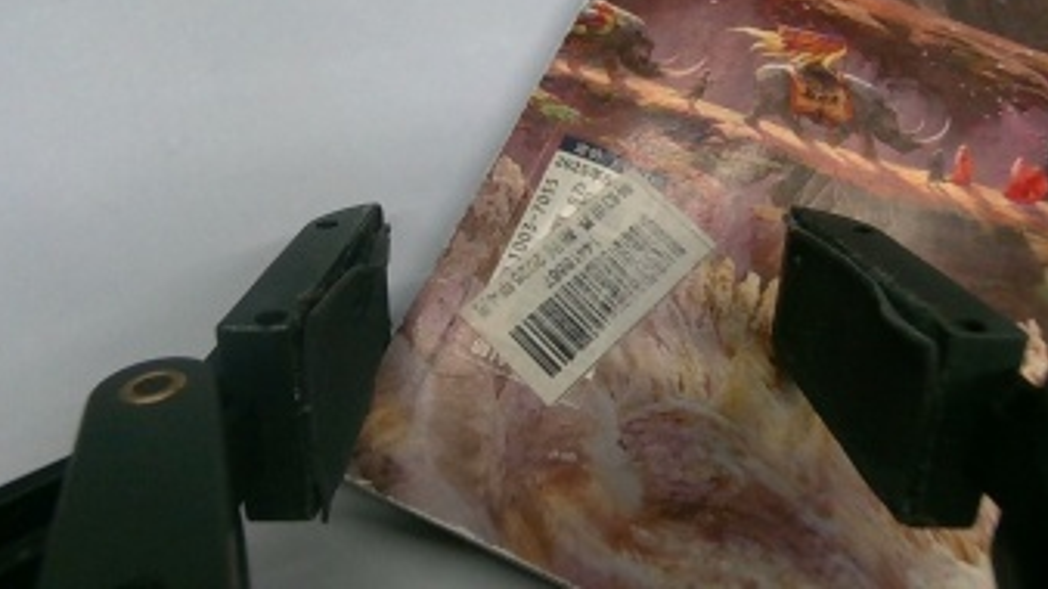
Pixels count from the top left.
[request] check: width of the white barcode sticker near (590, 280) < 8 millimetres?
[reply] No.
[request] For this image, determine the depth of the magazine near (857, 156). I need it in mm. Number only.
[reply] 125
